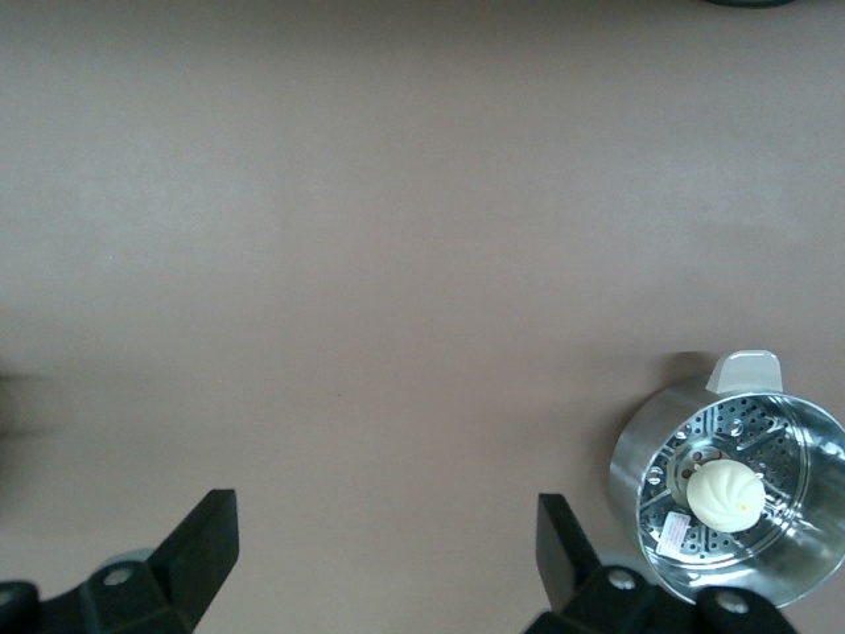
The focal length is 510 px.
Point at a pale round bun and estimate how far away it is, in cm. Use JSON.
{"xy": [724, 490], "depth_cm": 55.5}
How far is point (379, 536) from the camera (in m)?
0.60
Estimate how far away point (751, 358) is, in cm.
51.6
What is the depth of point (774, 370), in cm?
52.1
